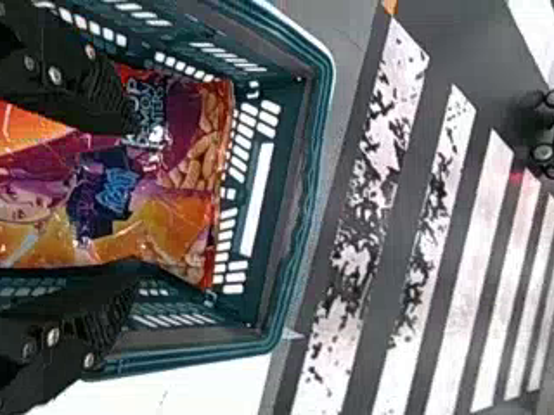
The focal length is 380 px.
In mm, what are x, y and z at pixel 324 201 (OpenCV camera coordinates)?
(199, -25, 1586)

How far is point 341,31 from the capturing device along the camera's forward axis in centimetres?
152.1

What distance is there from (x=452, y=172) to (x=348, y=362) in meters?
1.383

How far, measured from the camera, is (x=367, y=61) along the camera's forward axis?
172.7 centimetres

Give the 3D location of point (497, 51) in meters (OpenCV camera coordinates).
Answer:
(1.569, -1.117, 2.687)

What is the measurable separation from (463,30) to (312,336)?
2.032 m

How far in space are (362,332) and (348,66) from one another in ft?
4.373

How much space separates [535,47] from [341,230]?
2.794 m

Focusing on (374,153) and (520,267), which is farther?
(520,267)

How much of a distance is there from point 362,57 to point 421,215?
103.5 centimetres

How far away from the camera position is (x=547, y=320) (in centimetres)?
479.1

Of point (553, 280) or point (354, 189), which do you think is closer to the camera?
point (354, 189)

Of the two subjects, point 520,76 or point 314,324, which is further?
point 520,76

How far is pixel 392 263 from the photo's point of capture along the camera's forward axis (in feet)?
6.914

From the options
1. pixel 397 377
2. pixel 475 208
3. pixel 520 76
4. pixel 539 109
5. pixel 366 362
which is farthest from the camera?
pixel 539 109

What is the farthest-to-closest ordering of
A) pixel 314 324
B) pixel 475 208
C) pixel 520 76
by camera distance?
pixel 520 76, pixel 475 208, pixel 314 324

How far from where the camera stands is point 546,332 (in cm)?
482.8

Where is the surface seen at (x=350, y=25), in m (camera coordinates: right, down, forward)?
(0.301, -0.751, 1.541)

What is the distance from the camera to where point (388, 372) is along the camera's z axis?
7.341 feet

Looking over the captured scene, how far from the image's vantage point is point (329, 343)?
1.814 metres

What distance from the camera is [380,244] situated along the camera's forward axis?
6.538 feet

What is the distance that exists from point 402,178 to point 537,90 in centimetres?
227.1

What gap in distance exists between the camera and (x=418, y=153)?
213.8cm
